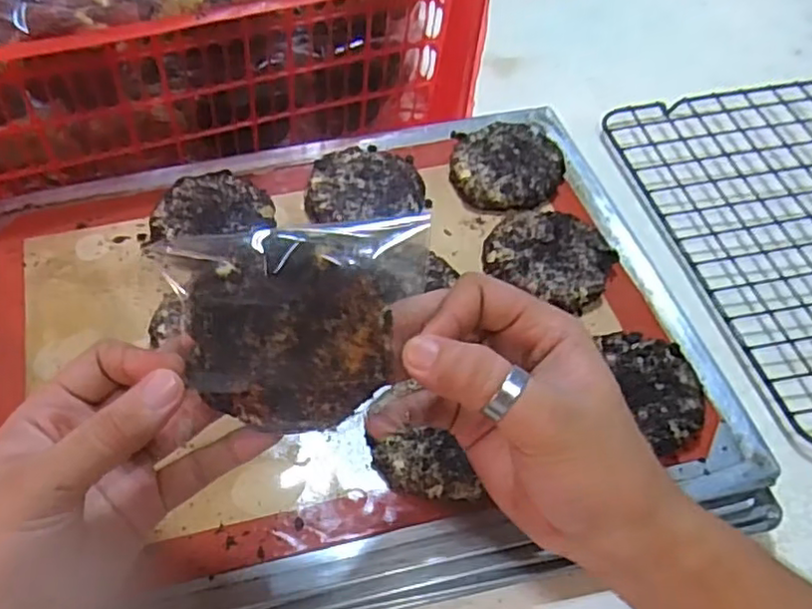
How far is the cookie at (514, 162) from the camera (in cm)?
47.1
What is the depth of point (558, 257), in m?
0.417
